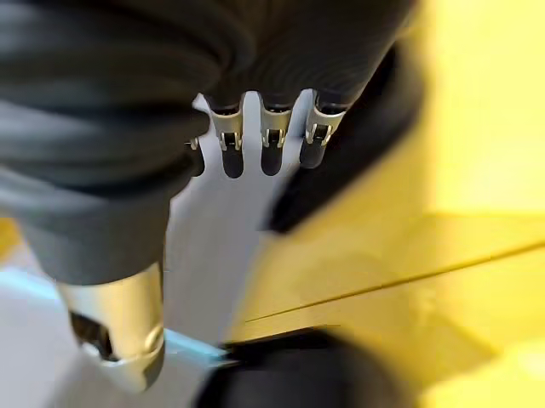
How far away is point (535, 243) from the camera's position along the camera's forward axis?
11.2cm

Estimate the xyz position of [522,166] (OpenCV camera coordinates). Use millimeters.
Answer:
(130, -25, 132)

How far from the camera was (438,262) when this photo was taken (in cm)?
14.3

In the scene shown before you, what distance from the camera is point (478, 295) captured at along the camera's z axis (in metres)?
0.121

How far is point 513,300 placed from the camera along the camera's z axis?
109 mm

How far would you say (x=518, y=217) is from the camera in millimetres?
124

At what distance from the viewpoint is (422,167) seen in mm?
181

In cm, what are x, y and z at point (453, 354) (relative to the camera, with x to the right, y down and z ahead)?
(8.5, 6.0, 11.8)

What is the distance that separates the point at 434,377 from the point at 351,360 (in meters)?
0.036

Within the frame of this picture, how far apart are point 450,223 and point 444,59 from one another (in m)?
0.138

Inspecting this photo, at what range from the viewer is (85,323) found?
0.200 feet

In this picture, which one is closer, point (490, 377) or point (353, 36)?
point (353, 36)

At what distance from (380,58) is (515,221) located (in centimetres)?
10.9

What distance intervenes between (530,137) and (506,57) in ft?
0.218

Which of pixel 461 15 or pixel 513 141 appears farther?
pixel 461 15

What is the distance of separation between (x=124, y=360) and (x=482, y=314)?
0.455ft

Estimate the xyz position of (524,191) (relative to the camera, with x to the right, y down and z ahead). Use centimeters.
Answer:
(12.5, -1.2, 12.6)

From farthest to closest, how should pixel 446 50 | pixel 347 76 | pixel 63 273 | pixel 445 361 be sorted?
pixel 446 50, pixel 445 361, pixel 347 76, pixel 63 273

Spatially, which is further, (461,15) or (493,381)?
(461,15)

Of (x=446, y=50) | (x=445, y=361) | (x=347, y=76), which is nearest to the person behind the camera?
(x=347, y=76)

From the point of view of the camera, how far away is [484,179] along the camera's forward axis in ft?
0.473

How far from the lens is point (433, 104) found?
197 millimetres

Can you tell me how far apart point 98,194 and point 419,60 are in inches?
9.94
